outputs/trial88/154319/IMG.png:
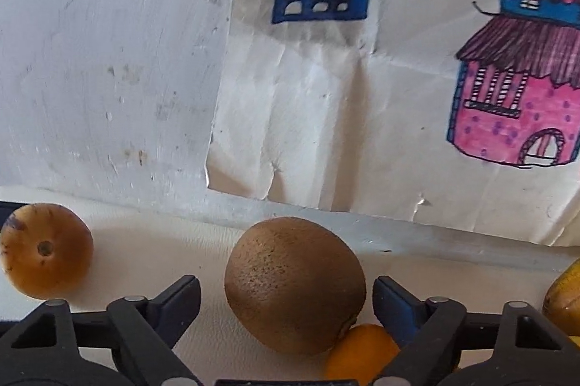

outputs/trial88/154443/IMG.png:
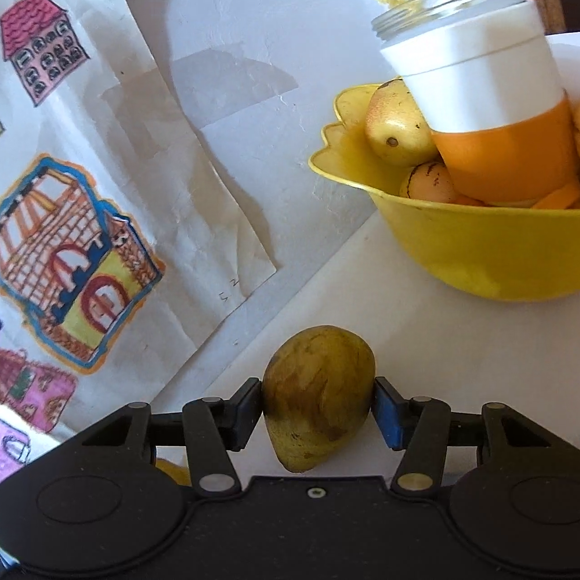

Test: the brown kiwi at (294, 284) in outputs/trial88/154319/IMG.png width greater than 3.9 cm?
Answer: yes
